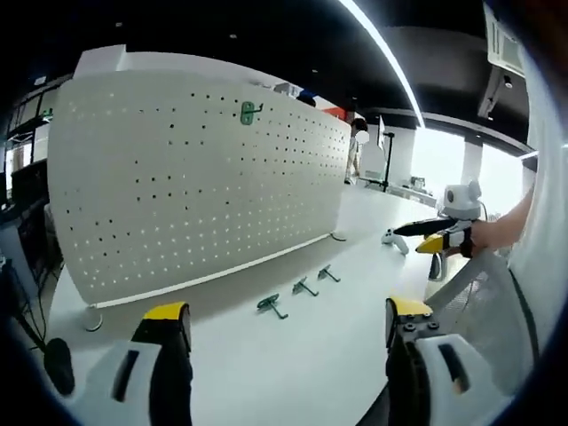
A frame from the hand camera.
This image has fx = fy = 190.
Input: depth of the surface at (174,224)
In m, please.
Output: 0.263 m
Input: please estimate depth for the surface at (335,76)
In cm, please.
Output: 275.6 cm
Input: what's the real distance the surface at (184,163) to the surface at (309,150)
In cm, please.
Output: 28.6 cm
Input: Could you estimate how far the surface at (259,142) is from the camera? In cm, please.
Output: 32.8 cm
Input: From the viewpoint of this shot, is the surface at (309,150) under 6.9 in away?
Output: No
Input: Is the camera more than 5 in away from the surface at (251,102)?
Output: Yes
